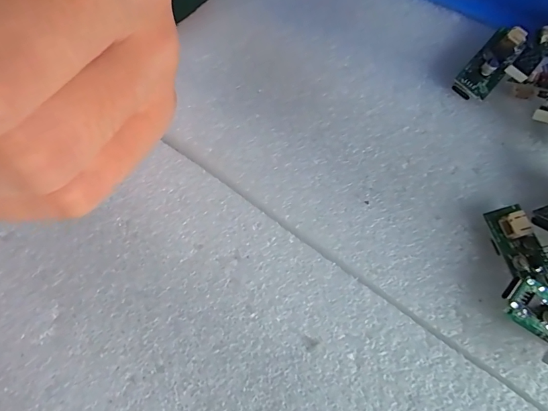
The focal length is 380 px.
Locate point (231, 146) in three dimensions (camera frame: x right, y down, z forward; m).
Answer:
(-0.016, -0.022, 0.139)

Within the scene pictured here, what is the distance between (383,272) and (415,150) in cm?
5.0

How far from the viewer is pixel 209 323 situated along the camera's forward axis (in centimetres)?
11.5

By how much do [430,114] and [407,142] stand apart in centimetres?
1.6

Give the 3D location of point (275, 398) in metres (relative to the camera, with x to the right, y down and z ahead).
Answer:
(0.000, 0.056, 0.110)

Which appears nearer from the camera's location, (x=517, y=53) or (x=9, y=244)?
(x=9, y=244)

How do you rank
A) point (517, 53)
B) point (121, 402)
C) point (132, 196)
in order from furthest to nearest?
point (517, 53) → point (132, 196) → point (121, 402)

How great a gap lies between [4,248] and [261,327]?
0.281 ft

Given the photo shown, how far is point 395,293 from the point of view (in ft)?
0.41

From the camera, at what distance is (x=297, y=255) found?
0.410ft

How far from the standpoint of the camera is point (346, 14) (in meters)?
0.17

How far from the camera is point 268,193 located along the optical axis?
13.2cm

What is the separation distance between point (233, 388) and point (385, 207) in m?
0.08

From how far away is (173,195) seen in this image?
0.13m

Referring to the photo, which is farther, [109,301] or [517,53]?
[517,53]

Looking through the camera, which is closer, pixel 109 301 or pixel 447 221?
pixel 109 301

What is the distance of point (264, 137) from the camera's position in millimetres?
143

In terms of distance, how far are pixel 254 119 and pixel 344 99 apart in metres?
0.04

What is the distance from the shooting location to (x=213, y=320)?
0.377ft

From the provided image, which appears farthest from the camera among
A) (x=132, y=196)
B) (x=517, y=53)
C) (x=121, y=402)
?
(x=517, y=53)

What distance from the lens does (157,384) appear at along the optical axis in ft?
0.35

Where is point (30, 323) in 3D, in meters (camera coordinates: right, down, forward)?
(-0.073, 0.035, 0.109)
